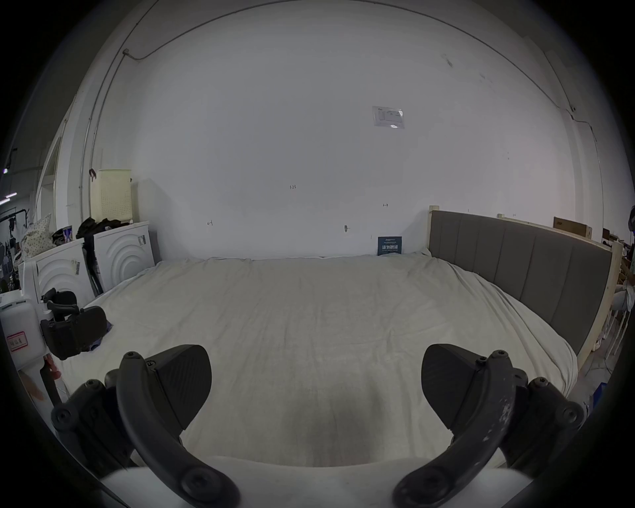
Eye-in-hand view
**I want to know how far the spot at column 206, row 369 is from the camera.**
7.5 centimetres

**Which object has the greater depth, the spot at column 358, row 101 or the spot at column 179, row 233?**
the spot at column 179, row 233

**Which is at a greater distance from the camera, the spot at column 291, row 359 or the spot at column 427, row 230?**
the spot at column 427, row 230

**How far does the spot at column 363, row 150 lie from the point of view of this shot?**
108.6 centimetres

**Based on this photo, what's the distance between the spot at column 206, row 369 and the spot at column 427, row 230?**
138.0 centimetres

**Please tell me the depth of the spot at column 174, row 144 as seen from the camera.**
105.3 centimetres

